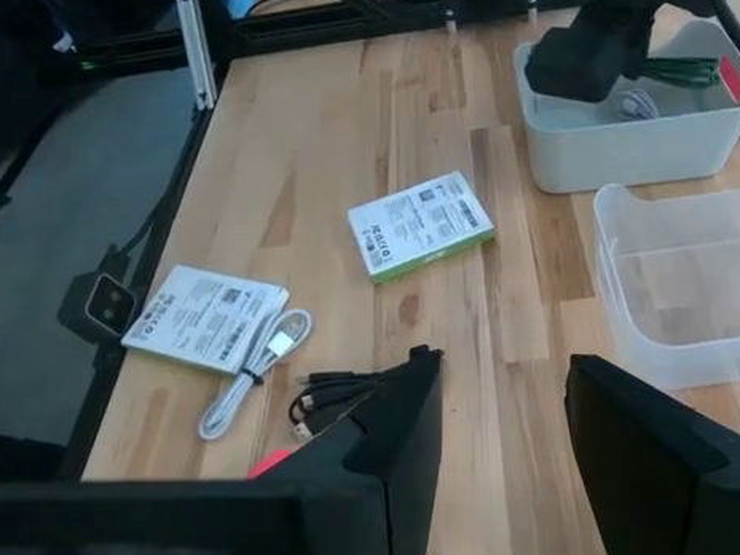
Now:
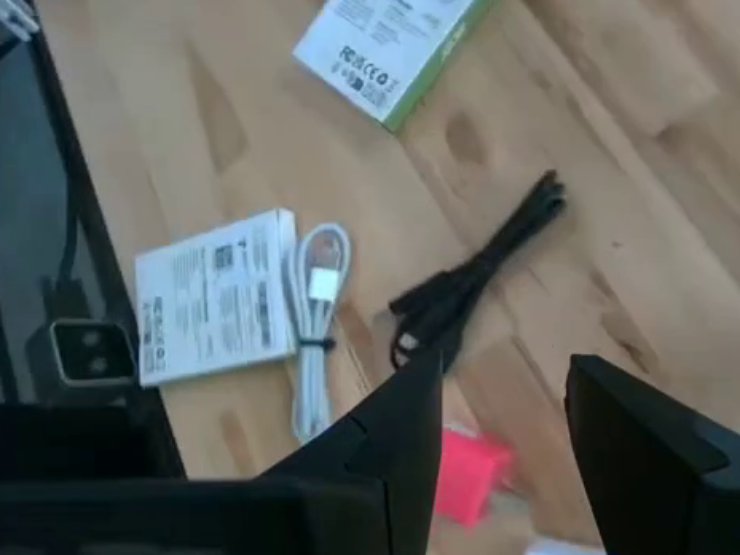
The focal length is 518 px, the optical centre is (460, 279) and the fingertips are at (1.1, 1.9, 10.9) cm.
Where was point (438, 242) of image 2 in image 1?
[360, 355]
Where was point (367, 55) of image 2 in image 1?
[385, 236]
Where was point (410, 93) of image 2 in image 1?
[395, 269]
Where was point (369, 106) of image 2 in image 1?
[369, 262]
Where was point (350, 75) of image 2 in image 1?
[369, 241]
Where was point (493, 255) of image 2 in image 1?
[384, 378]
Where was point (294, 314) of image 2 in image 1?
[250, 351]
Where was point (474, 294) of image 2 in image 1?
[363, 393]
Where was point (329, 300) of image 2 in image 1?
[277, 354]
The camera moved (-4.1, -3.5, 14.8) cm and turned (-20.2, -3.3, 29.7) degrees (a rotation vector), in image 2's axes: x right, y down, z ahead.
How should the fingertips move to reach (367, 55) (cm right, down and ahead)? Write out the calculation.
In image 1: (385, 236)
Lens distortion: small, but the point shifts too little to triangulate reliably
Depth ≈ 28.4 cm
Right of the camera = (x - centre x) * depth / focal length = (367 - 460) * 28.4 / 518 = -5.1 cm
Down from the camera = (y - centre y) * depth / focal length = (55 - 279) * 28.4 / 518 = -12.3 cm
Offset = (right, down, depth) - fingertips = (-5.1, -12.3, 28.4) - (1.1, 1.9, 10.9) = (-6.2, -14.2, 17.5) cm
Between the fingers? no
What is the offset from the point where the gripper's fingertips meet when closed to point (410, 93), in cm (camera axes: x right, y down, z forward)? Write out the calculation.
In image 1: (395, 269)
Lens distortion: small
Corrected for the turn = (395, 269) rotated by (20.2, 3.3, -29.7) degrees = (377, 115)
Shift in x = 377 - 410 = -33 px
Pixels from centre = 377 - 460 = -83 px
Depth = (focal length * move right - pixels from centre * move ahead) / shift = (518 * (-4.1) - (-83) * 14.8) / (-33) = (-2123.8 - (-1228.4)) / (-33) = -895.4 / (-33) = 27.1 cm
Right of the camera = (x - centre x) * depth / focal length = (410 - 460) * 27.1 / 518 = -2.6 cm
Down from the camera = (y - centre y) * depth / focal length = (93 - 279) * 27.1 / 518 = -9.7 cm
Offset = (right, down, depth) - fingertips = (-2.6, -9.7, 27.1) - (1.1, 1.9, 10.9) = (-3.7, -11.6, 16.2) cm
Between the fingers? no
